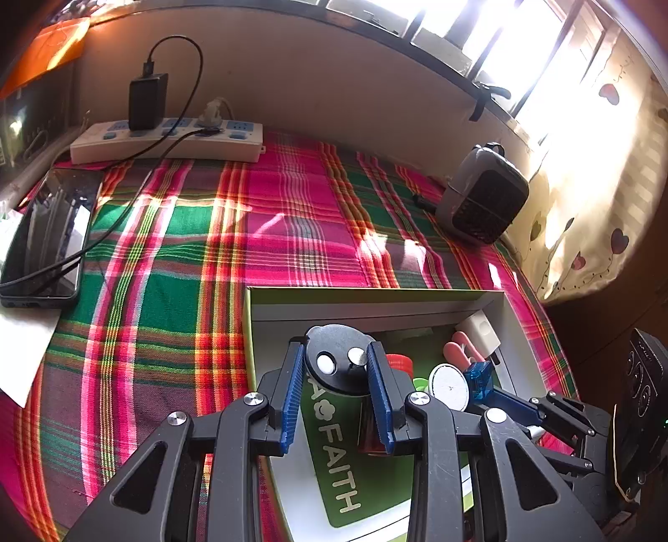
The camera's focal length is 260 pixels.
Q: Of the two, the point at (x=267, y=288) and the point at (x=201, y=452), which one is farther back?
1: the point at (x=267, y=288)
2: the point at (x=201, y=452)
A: 1: the point at (x=267, y=288)
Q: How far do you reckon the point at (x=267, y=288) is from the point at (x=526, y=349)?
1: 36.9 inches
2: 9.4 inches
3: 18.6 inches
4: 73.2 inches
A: 2: 9.4 inches
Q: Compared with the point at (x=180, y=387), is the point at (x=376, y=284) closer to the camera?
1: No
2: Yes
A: 1: No
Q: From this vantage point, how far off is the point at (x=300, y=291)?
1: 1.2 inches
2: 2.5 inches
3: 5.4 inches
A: 3: 5.4 inches
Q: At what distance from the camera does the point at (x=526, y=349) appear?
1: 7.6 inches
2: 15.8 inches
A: 1: 7.6 inches
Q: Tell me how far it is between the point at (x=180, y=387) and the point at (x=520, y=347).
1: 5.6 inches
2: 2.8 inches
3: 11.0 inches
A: 3: 11.0 inches
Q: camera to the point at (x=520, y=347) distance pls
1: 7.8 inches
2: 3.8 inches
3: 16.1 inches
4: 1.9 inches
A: 1: 7.8 inches
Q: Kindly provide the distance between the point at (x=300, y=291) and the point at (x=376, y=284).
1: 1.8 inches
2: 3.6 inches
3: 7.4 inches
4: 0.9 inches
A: 2: 3.6 inches
